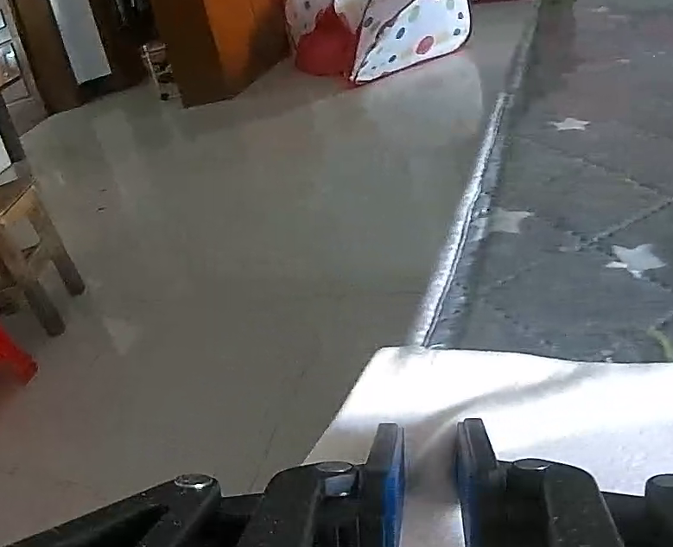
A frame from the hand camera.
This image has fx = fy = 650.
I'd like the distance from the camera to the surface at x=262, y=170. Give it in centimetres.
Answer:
That's 225.7 centimetres.
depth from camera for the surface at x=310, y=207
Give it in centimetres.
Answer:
Somewhere near 191.5 centimetres.
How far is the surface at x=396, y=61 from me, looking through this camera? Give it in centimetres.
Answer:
The depth is 277.3 centimetres.
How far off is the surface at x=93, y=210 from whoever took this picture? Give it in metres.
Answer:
Somewhere near 2.409 metres.
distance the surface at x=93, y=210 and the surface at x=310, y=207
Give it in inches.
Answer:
Just about 40.1 inches.
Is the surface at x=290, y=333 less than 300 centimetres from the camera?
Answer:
yes
